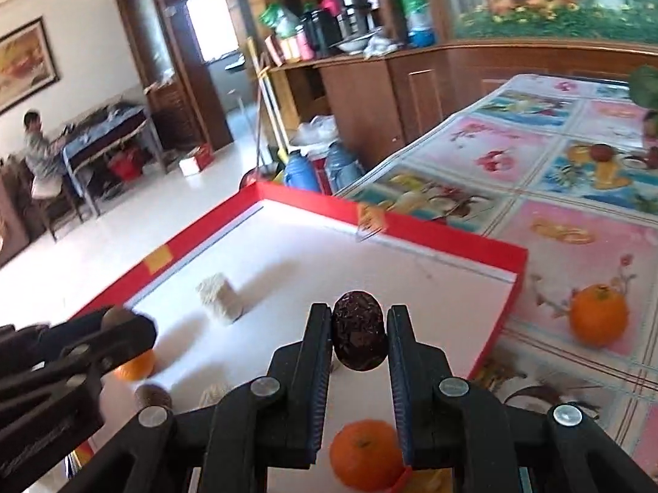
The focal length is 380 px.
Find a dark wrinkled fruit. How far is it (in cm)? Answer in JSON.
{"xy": [361, 345], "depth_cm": 11.0}
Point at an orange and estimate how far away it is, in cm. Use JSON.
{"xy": [598, 310], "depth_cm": 16.0}
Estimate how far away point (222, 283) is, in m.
0.229
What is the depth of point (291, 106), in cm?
203.6
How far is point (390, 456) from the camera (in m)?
0.123
